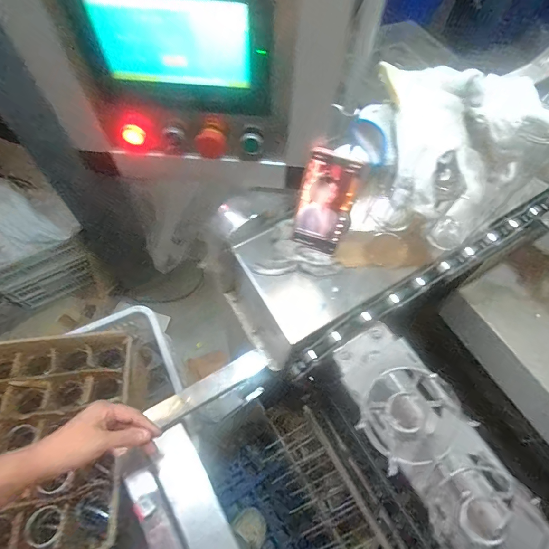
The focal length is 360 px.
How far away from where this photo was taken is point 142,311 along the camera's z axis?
3.238ft

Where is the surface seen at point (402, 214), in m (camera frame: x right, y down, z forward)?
(0.217, -0.102, 0.615)

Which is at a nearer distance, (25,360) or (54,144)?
(25,360)

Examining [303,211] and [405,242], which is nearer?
[303,211]

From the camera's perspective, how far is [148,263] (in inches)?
65.09

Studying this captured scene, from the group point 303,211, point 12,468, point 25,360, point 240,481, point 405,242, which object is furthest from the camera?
point 240,481

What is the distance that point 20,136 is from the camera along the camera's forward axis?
1157mm

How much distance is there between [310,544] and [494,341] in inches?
41.38

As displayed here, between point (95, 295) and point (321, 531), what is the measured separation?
133.7cm

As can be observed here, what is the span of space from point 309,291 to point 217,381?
0.767 ft

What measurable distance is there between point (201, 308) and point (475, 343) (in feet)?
4.05

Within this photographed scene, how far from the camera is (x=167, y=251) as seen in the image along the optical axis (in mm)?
1595

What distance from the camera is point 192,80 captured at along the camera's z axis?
40.1 centimetres

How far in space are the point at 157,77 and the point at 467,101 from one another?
0.35 meters

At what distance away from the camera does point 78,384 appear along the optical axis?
2.509 feet

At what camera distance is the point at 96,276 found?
1.64 meters

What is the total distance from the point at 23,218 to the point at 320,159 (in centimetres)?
139.8

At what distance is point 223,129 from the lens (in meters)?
0.50

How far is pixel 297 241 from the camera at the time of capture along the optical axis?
1.861ft

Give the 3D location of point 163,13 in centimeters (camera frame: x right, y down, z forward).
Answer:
(-10.8, -25.4, 35.3)

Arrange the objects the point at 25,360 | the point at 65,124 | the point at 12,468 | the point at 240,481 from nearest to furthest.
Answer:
1. the point at 12,468
2. the point at 25,360
3. the point at 65,124
4. the point at 240,481

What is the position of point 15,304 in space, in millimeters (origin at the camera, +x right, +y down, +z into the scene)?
(-1124, 129, 1574)
